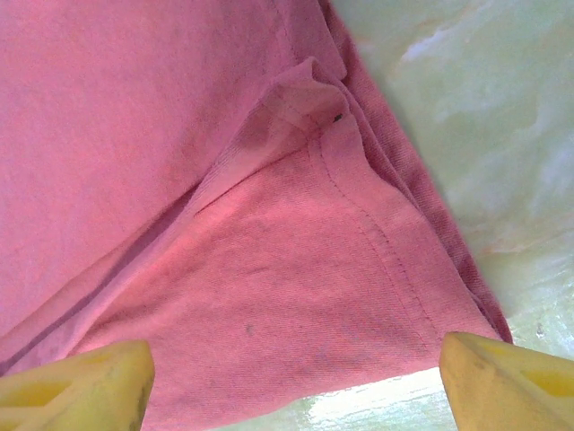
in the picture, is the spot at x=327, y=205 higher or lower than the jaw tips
Higher
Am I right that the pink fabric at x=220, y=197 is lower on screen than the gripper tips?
No
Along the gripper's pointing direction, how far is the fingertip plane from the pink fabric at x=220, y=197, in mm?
Approximately 71 mm
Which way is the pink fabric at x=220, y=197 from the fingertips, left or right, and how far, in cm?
3.2 cm left
